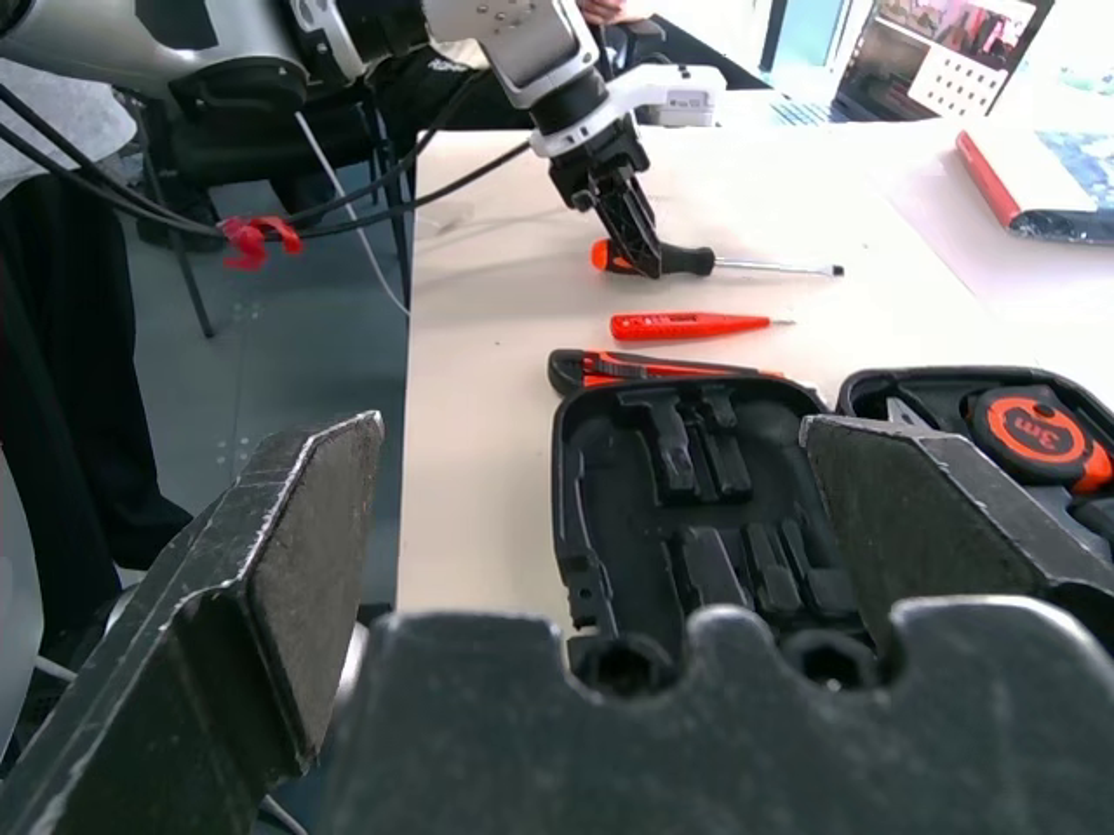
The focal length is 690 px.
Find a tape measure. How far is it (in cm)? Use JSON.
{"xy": [1022, 427], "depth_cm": 32.3}
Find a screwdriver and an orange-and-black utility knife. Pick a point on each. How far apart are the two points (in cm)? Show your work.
Screwdriver: at (629, 326), depth ≈ 39.7 cm
Orange-and-black utility knife: at (575, 369), depth ≈ 36.6 cm
Offset in the image plane ≈ 4.2 cm
Depth offset = 39.7 − 36.6 = 3.1 cm
Distance = √(offset in the image plane² + depth offset²) = √(4.2² + 3.1²) = 5.2 cm
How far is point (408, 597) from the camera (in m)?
0.29
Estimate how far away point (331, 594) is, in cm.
7.6
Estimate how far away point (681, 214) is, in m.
0.50
